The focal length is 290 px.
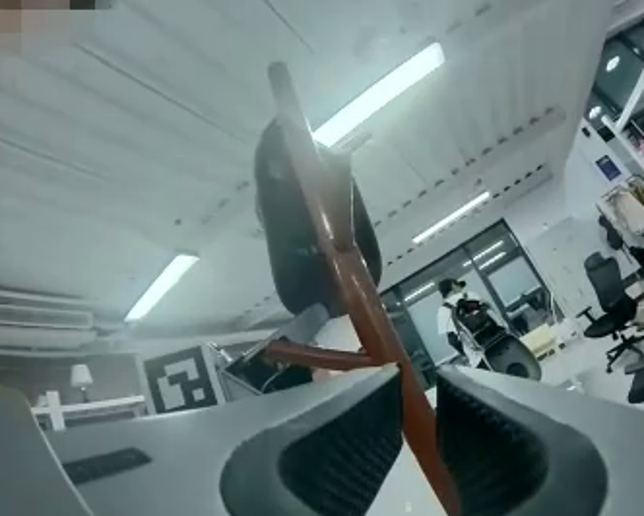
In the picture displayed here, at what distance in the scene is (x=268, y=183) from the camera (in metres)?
0.368

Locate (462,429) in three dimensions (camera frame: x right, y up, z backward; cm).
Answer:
(4.5, -6.2, -8.8)

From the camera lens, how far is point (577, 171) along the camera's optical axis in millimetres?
3637

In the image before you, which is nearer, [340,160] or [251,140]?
[340,160]

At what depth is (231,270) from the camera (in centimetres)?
355.3

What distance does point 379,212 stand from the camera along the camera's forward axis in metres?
3.511

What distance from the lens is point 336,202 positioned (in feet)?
0.809

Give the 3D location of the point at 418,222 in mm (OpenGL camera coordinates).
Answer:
(1358, 507, -4021)

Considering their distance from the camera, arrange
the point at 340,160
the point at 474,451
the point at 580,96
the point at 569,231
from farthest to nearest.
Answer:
the point at 569,231, the point at 580,96, the point at 340,160, the point at 474,451

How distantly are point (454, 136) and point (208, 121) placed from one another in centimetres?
218.2

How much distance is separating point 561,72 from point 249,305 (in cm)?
517.3

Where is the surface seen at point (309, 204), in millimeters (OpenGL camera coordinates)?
(-14, 56, -313)

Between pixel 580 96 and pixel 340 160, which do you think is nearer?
pixel 340 160

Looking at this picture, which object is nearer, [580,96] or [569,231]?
[580,96]

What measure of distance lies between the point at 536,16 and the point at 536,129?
1.920m

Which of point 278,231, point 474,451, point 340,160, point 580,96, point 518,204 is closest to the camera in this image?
point 474,451

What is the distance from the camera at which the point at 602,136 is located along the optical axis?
3.423 m

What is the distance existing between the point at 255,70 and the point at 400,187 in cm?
208.2

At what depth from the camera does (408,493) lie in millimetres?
2504

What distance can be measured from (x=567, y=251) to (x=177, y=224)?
16.584 feet

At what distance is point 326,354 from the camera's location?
242 millimetres

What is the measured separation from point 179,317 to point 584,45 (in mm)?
5842

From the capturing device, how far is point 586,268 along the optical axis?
240.1cm
